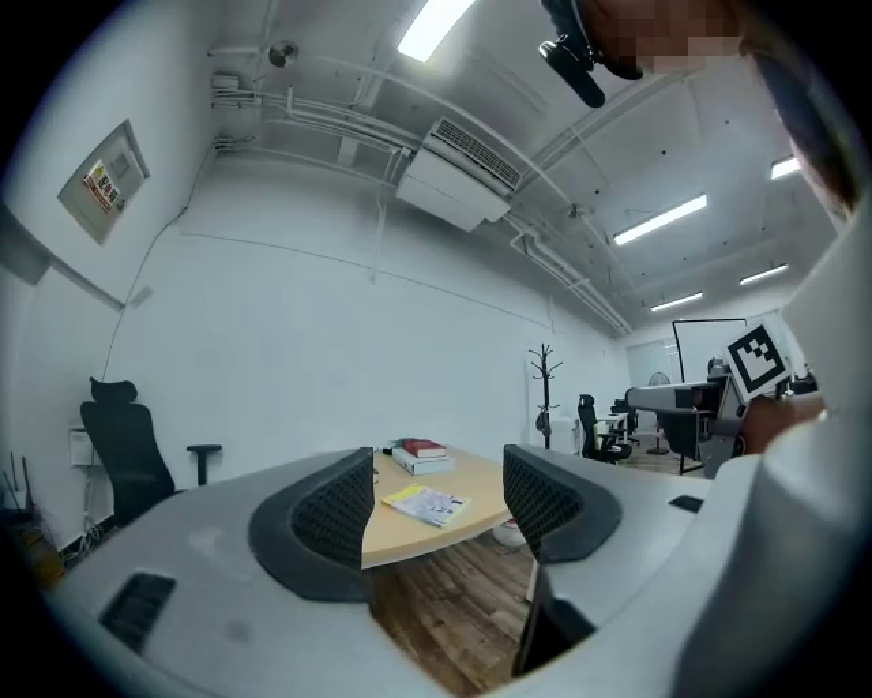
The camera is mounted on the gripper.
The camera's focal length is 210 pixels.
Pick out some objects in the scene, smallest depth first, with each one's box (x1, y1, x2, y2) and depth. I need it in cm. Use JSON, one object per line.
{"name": "white thick book", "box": [392, 447, 455, 476], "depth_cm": 89.9}
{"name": "red book", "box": [402, 439, 447, 458], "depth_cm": 98.8}
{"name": "white air conditioner", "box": [396, 119, 520, 232], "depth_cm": 138.8}
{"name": "black office chair", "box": [578, 394, 632, 464], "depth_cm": 191.5}
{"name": "black coat rack", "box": [529, 344, 563, 449], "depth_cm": 211.9}

